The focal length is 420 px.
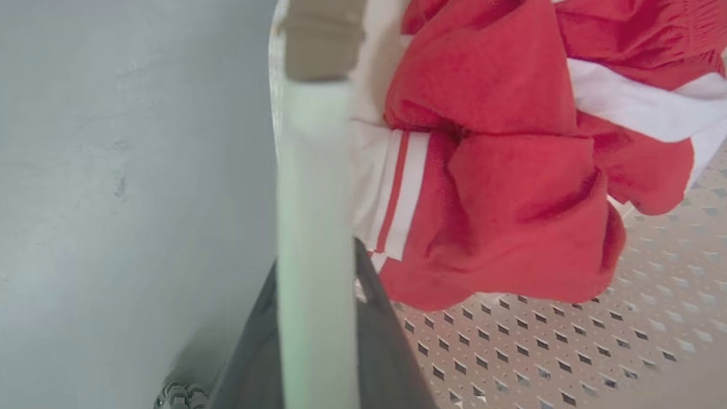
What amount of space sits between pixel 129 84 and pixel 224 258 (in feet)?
0.611

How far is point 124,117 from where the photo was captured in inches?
14.00

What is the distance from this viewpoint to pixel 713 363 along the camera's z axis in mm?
240

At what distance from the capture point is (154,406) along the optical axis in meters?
0.454

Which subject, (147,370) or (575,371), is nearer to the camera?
(575,371)

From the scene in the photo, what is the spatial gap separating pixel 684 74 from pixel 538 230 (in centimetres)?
10.6

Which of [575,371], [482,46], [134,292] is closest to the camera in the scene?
[482,46]

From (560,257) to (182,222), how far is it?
1.116ft

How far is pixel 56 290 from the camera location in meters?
0.382

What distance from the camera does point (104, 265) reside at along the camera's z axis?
39.0 cm

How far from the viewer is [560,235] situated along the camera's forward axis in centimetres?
18.7

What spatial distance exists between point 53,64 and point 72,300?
8.71 inches

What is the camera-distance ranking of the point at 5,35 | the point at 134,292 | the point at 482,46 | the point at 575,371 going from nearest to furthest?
the point at 482,46, the point at 575,371, the point at 5,35, the point at 134,292

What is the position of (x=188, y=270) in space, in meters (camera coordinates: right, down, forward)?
(-0.180, 0.068, 0.420)

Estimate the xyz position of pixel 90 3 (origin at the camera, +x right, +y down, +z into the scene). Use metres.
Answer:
(-0.219, -0.163, 0.325)

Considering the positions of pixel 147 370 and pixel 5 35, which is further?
pixel 147 370

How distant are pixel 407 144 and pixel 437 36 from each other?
5.0cm

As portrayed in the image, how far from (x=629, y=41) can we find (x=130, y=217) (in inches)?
15.70

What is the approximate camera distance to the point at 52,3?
1.036 feet

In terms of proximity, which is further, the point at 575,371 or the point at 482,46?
the point at 575,371

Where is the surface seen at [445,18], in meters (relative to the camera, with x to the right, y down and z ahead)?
(0.037, -0.083, 0.194)

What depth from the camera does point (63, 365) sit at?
0.407 m

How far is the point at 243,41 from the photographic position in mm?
367
